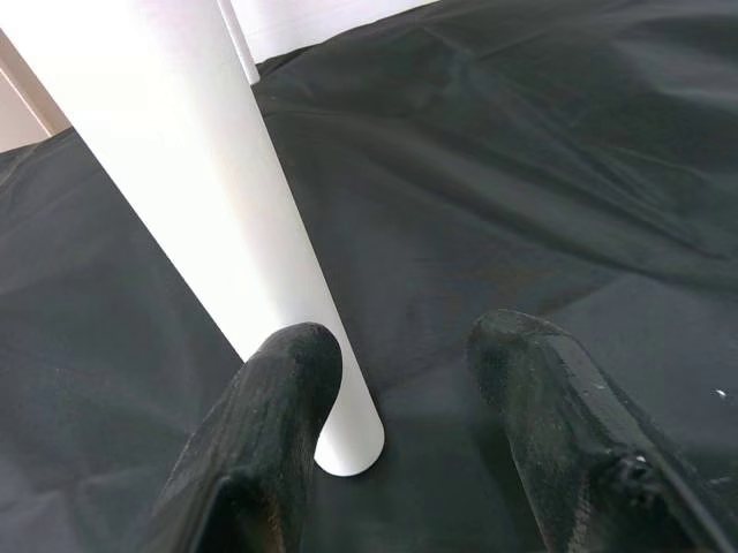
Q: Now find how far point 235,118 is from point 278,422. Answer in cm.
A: My estimate is 5.7 cm.
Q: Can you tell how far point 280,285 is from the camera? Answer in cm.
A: Roughly 10.6 cm from the viewpoint.
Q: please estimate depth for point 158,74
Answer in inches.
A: 3.0 in, roughly.
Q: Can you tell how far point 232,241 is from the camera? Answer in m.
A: 0.096 m or so.
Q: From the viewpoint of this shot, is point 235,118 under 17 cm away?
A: yes
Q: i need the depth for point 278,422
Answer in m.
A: It's 0.066 m away.
